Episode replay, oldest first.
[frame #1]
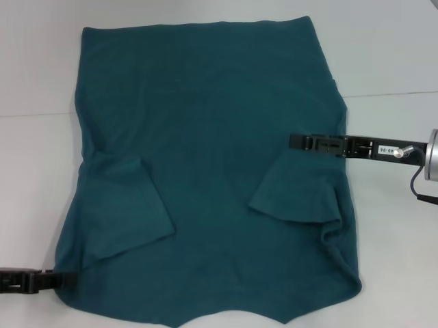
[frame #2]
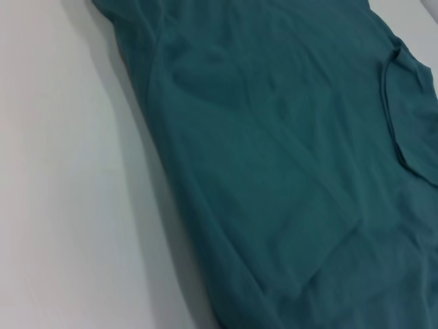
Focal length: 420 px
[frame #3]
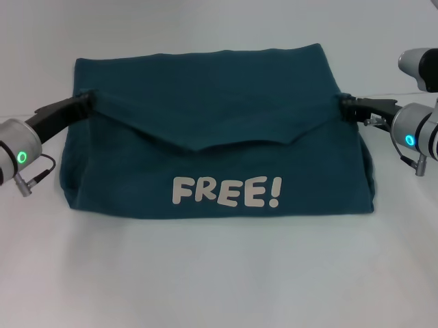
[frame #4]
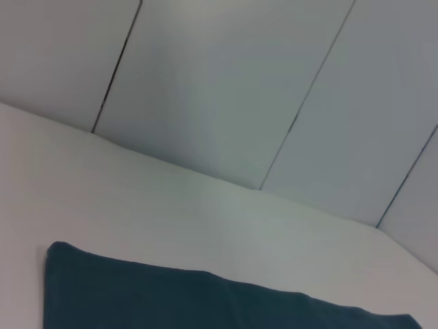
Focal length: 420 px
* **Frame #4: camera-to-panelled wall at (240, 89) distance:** 84.8 centimeters
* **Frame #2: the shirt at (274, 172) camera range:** 29.0 centimeters
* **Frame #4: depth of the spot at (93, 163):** 65.5 centimeters
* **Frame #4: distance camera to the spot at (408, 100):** 97.5 centimeters
